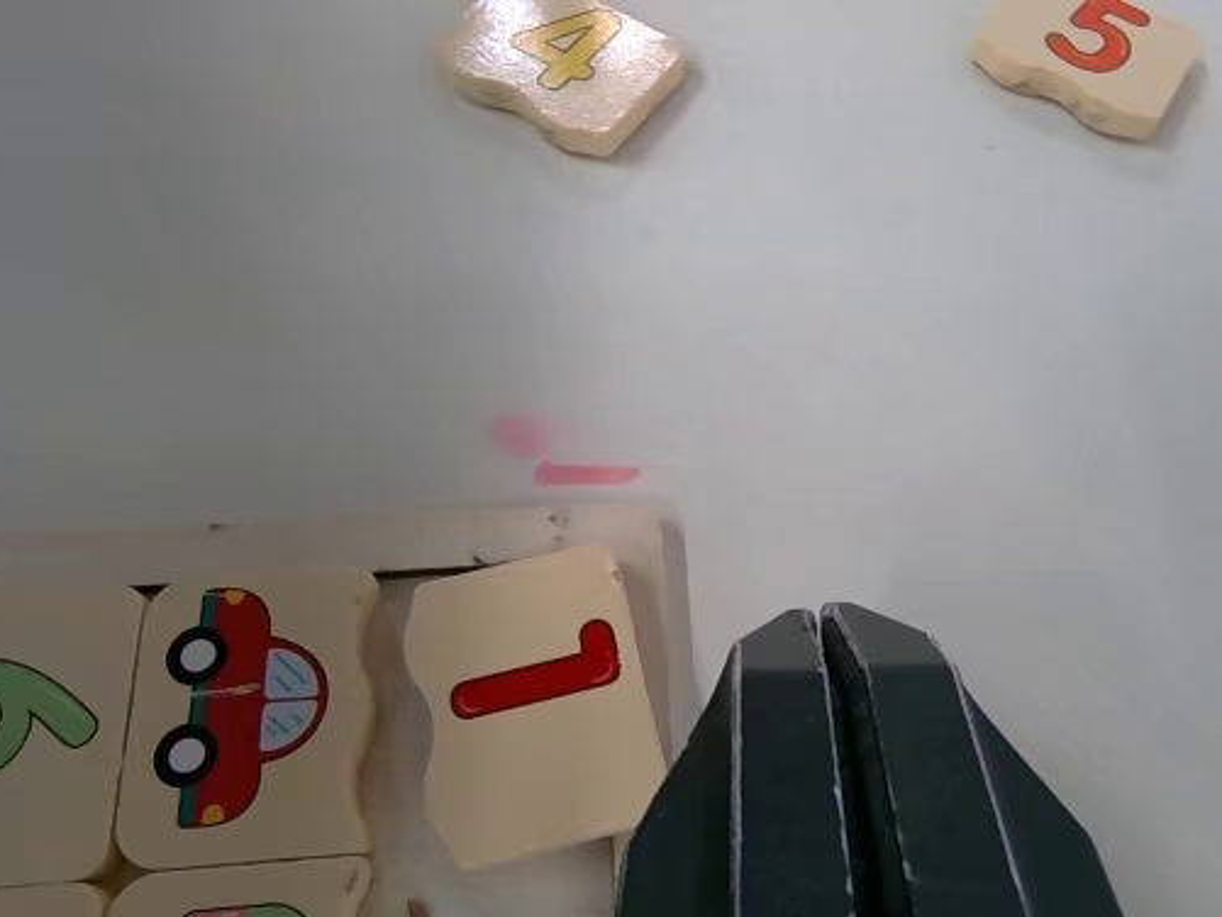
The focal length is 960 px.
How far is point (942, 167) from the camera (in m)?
0.16
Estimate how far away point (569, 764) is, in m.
0.12
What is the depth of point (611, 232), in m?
0.15
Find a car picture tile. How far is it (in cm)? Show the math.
Position in the image: (252, 708)
Edge pixels: (244, 859), (250, 581)
Size in pixels = √((250 - 244)² + (859 - 581)²) = 278 px
Physical size ≈ 3.4 cm
Distance from the camera = focal length × physical size / size in pixels = 960 × 3.4 / 278 = 11.7 cm
